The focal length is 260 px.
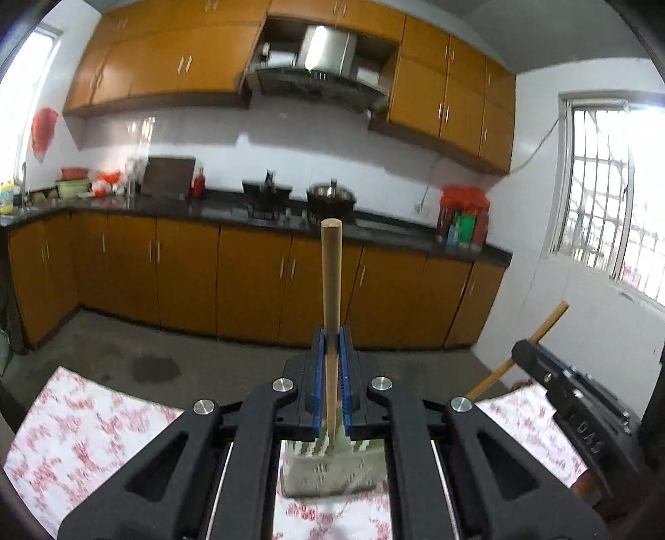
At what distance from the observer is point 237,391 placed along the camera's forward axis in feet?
3.551

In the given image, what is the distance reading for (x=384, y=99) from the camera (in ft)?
4.212

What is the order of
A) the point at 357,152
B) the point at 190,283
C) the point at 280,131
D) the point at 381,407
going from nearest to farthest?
the point at 381,407 → the point at 190,283 → the point at 280,131 → the point at 357,152

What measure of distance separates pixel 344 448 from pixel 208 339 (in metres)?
1.446

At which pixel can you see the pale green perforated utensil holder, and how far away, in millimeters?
(333,474), 205 millimeters

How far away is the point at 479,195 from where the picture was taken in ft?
5.866

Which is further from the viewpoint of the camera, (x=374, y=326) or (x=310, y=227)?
(x=374, y=326)

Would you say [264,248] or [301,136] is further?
[301,136]

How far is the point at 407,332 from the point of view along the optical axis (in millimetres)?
1593

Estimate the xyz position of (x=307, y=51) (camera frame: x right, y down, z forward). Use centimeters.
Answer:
(-14.5, -133.6, 113.9)

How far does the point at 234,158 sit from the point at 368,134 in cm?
97.5

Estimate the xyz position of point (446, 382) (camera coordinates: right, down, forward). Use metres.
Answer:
(0.724, 0.714, 1.395)

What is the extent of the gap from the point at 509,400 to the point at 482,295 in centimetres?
133.6

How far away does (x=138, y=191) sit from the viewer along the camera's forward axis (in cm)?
143.0

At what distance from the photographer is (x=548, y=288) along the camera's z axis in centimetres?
119.2

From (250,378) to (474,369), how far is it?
152.1cm

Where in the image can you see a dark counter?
(249,212)

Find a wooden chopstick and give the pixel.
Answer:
(331,274)

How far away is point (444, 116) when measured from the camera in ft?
4.443

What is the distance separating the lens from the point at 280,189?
1.339m
